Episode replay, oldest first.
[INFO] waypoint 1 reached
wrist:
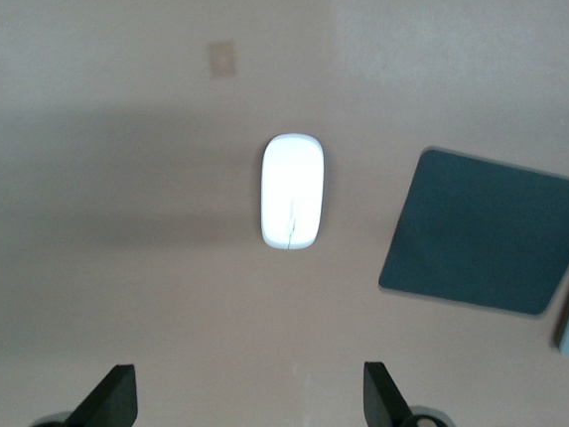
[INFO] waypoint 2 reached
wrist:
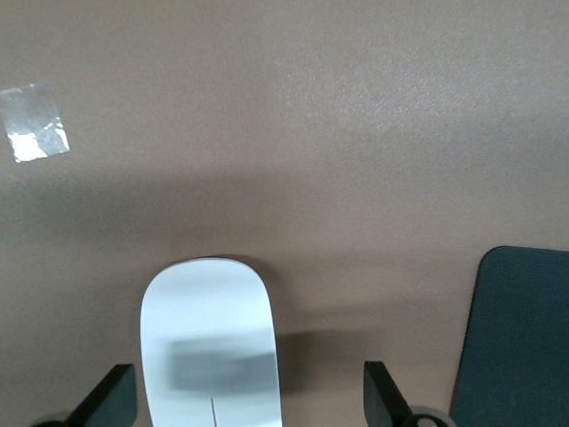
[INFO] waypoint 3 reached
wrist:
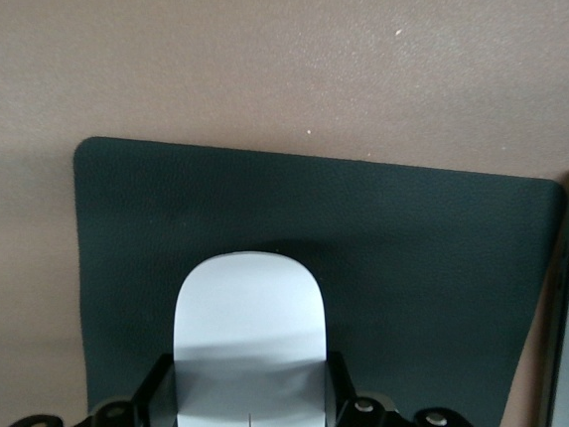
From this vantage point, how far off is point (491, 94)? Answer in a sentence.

The camera's distance to point (491, 94) comes out to 15.6 cm.

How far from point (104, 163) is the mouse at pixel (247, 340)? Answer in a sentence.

The mouse at pixel (247, 340) and point (104, 163) sit about 9.5 cm from each other.

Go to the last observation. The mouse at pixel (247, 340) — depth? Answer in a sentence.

The mouse at pixel (247, 340) appears at a camera distance of 15.2 cm.

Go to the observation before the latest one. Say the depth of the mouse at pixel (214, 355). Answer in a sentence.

Relative to the camera, the mouse at pixel (214, 355) sits at a depth of 16.6 cm.

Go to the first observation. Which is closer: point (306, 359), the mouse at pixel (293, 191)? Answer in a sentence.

Of point (306, 359) and the mouse at pixel (293, 191), the lower depth value goes to the mouse at pixel (293, 191).

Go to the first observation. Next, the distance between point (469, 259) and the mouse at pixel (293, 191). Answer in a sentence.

The distance of point (469, 259) from the mouse at pixel (293, 191) is about 21.2 cm.

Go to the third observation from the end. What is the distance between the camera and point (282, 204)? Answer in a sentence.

The camera depth at point (282, 204) is 37.7 cm.

